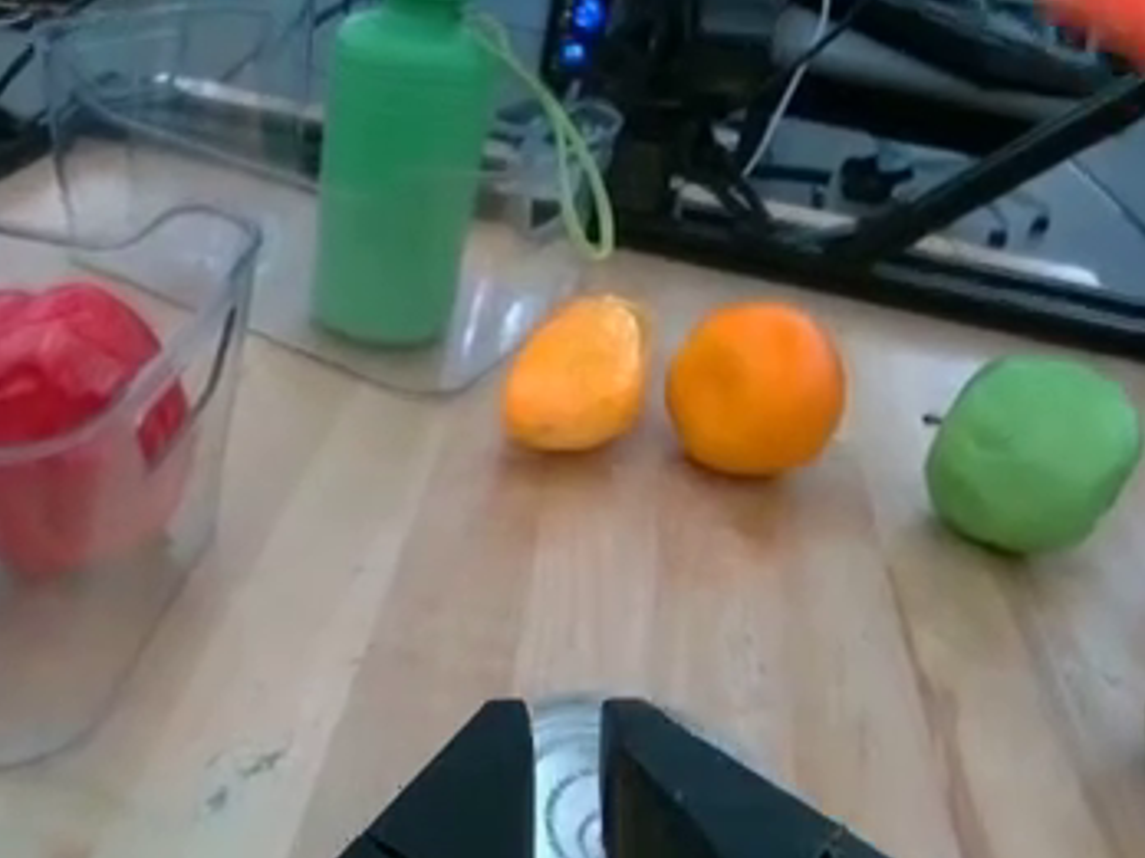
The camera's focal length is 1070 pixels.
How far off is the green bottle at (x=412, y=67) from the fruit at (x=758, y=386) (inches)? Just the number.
7.5
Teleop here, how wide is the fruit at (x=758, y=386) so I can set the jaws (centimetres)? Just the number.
7.3
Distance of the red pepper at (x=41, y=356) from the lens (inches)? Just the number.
11.7
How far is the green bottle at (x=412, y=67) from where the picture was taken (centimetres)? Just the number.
42.9
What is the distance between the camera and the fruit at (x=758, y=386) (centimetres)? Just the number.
43.6
